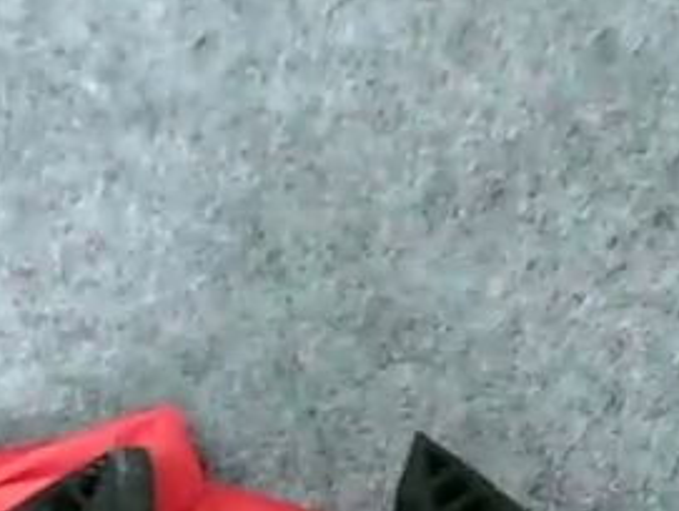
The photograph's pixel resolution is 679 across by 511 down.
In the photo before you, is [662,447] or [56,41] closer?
[56,41]

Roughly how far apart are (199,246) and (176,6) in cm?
3.2

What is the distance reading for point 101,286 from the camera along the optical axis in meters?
0.15

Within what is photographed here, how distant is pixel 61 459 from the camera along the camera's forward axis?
135 mm

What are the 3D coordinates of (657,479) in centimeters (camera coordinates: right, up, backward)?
(4.7, -3.4, -17.8)

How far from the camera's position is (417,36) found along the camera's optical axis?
0.16m

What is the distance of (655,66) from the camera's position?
168mm

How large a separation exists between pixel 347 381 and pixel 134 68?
5.3 centimetres

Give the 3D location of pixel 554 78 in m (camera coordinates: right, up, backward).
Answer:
(0.029, 0.024, -0.164)

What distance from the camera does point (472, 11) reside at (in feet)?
0.52

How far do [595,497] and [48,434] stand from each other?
0.269 ft

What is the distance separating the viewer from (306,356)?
162mm

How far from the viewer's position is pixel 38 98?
5.84 inches

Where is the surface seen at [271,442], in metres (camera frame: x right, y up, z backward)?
(-0.010, -0.027, -0.164)

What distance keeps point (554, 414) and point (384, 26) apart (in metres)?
0.06

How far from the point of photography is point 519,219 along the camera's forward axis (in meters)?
0.17

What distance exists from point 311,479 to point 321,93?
5.6 centimetres

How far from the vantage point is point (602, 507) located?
0.18 meters
